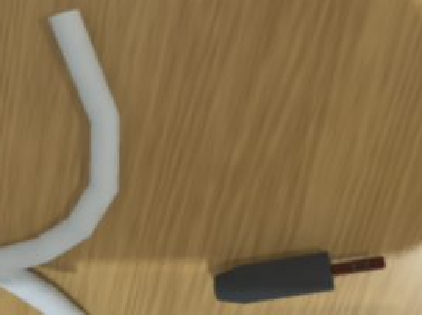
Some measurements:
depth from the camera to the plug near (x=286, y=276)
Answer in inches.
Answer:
5.7
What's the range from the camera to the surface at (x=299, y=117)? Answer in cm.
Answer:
14.4
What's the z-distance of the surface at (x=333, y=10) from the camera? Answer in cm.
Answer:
13.7
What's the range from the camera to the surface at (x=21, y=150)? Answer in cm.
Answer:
16.0
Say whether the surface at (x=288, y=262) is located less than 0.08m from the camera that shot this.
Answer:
No
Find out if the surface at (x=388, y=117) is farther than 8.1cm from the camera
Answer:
Yes
